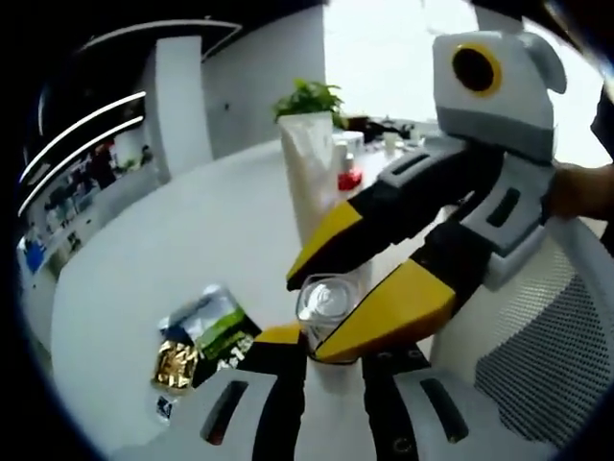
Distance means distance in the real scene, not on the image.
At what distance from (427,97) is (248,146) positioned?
2418 millimetres

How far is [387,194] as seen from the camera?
94 millimetres

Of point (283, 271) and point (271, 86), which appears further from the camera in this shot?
point (271, 86)

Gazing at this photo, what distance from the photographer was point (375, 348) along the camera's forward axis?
6.2 centimetres

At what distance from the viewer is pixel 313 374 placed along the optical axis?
152mm

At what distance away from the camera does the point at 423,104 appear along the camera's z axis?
1568 mm

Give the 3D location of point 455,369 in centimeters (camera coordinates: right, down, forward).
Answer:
(12.4, 12.9, 13.7)

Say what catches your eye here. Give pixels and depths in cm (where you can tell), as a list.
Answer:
- small clear glass jar [326,305]
- white tabletop [173,240]: 34.6 cm

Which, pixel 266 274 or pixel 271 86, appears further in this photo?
pixel 271 86

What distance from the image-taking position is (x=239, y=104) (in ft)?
7.354

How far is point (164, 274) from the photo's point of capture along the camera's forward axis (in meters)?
0.262

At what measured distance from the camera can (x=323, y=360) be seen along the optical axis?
65 millimetres

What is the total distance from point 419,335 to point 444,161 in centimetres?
8.6

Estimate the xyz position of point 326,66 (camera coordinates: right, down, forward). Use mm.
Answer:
(-9, -1855, 1663)

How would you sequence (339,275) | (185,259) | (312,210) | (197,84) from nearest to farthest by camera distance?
1. (339,275)
2. (312,210)
3. (185,259)
4. (197,84)

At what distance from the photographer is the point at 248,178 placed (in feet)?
2.055

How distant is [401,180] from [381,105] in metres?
2.188

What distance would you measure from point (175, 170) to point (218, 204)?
91.91 inches
